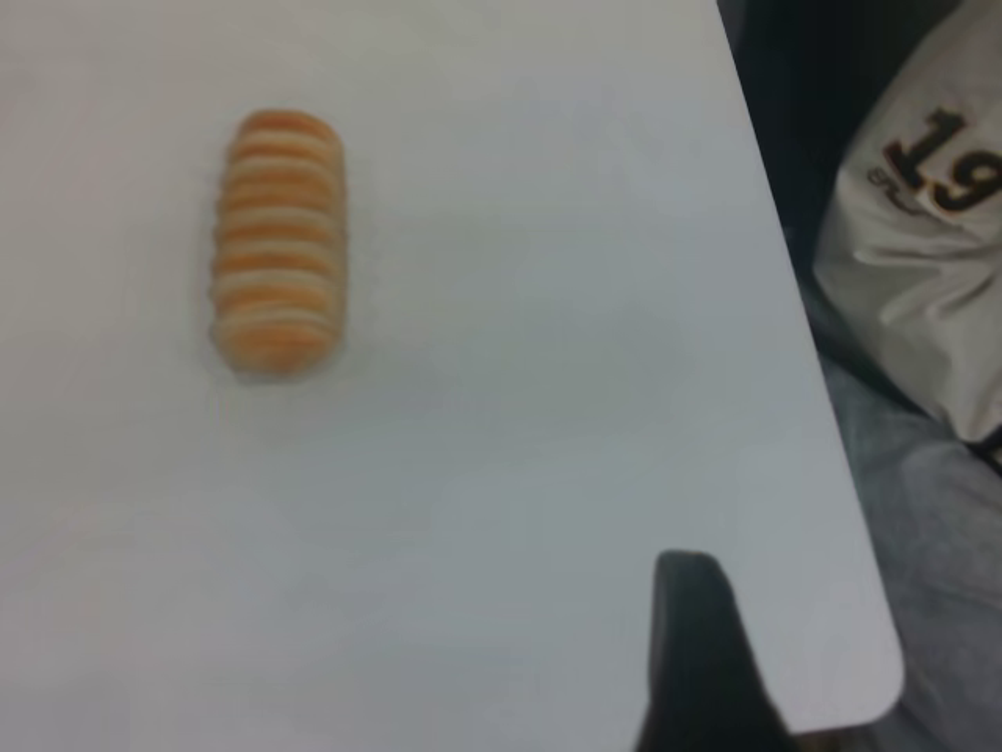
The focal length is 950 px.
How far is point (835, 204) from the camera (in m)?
0.694
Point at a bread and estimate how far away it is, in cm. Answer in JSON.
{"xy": [279, 238], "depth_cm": 45.8}
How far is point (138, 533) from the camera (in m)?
0.431
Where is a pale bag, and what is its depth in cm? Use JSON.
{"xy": [924, 235], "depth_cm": 66.2}
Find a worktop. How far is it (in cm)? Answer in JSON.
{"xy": [517, 394], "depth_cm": 48.7}
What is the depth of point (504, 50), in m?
0.584
